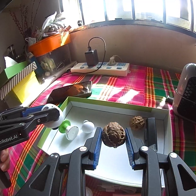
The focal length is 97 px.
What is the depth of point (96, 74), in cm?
36.9
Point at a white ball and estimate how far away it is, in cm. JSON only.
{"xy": [87, 126], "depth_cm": 18.0}
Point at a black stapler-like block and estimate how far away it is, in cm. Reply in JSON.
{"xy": [151, 132], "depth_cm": 15.6}
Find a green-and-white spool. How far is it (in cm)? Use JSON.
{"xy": [68, 128], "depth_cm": 17.3}
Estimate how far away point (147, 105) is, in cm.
23.5
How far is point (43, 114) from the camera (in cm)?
11.1
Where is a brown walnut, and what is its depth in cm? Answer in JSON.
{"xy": [113, 134], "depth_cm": 10.1}
